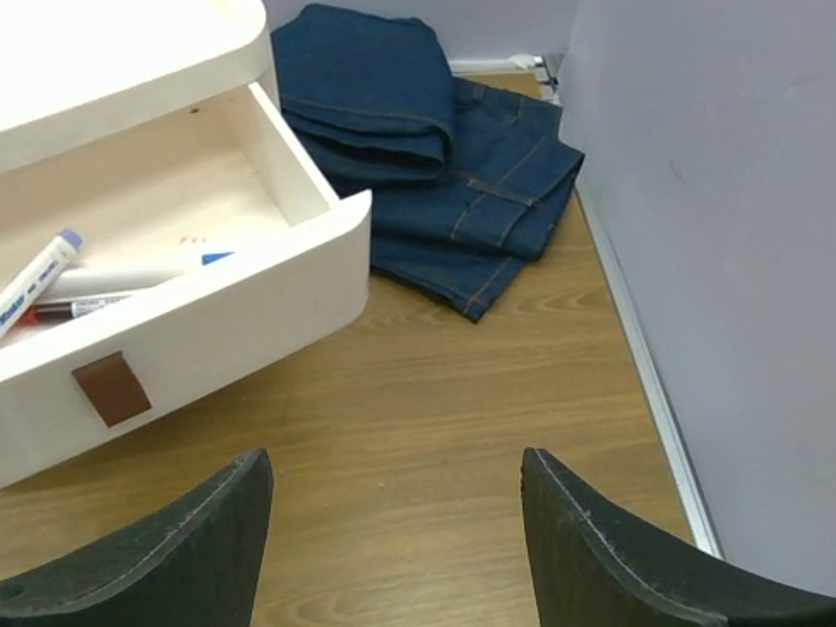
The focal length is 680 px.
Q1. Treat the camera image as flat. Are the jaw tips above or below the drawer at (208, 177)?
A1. Below.

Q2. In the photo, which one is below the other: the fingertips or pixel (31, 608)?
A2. Pixel (31, 608).

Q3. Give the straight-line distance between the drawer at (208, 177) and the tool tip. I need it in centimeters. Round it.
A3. 29 cm.

